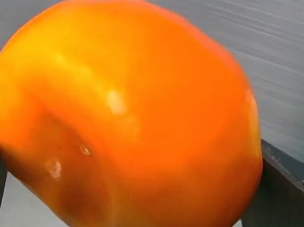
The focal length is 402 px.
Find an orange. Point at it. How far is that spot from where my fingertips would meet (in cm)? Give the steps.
Where the fingertips would meet: at (120, 138), depth ≈ 14.9 cm
Orange: at (127, 126), depth ≈ 8.9 cm
Ahead = object depth − fingertip depth = 8.9 − 14.9 = -6.0 cm
Right of the fingertips ≈ 0.3 cm
Down from the fingertips ≈ -1.0 cm
Straight-line distance = √(ahead² + right² + down²) = √((-6.0)² + 0.3² + (-1.0)²) = 6.1 cm
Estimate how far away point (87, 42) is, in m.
0.098
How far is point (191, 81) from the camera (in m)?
0.095
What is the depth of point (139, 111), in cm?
9.0
